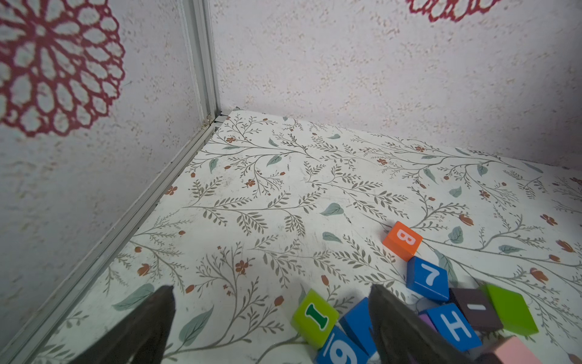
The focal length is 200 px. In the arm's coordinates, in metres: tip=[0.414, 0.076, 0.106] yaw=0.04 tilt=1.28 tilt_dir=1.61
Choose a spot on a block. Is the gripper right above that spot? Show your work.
Block: pixel (314, 320)
Going straight down, the gripper lands at: (274, 344)
Offset right in the picture ≈ 0.031 m
Offset up in the picture ≈ 0.012 m
Picture right, in the arm's axes = (cos(yaw), sin(yaw)) = (cos(0.04), sin(0.04)) = (0.999, 0.040)
Picture up, in the arm's axes = (-sin(yaw), cos(yaw)) = (-0.040, 0.999)
Move = offset right × picture right + offset up × picture up = 0.031 × (0.999, 0.040) + 0.012 × (-0.040, 0.999) = (0.030, 0.013) m
Goal = tip + move = (0.414, 0.076) + (0.030, 0.013) = (0.444, 0.089) m
Distance to move = √(0.030² + 0.013²) = 0.033 m
Lined up (within 0.02 m)? 0.033 ≥ 0.02, so no
